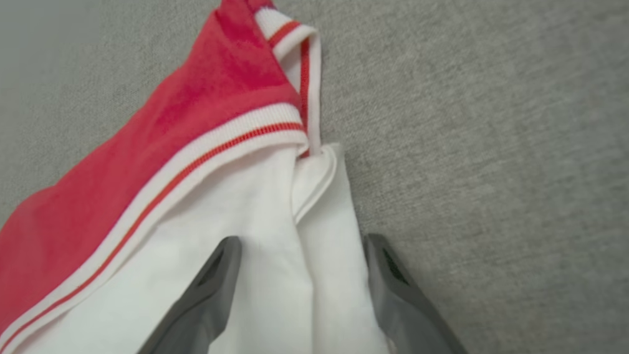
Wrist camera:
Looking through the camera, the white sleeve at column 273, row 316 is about 8.6 cm away.
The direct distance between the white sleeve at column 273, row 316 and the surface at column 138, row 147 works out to 9.0 cm.
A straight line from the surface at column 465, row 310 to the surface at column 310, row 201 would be 4.9 cm long.
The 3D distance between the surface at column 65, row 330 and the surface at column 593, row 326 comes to 18.3 cm.
